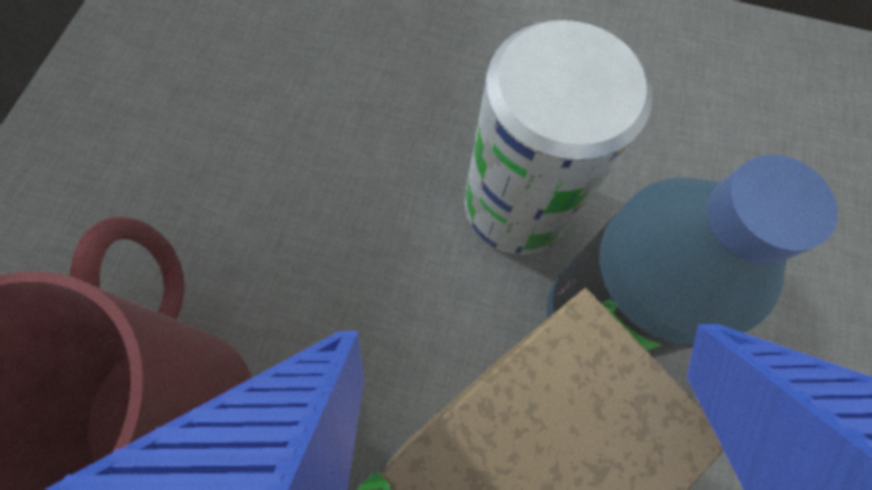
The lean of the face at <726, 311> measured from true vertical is 32 deg.
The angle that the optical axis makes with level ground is 70 deg.
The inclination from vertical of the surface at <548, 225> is 0 deg.
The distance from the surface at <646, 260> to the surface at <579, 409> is 74 mm.
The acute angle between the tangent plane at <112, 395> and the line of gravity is 90 deg.
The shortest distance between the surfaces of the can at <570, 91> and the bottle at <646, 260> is 16 mm.
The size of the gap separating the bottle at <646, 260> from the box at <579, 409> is 30 mm.
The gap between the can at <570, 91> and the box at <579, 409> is 60 mm.
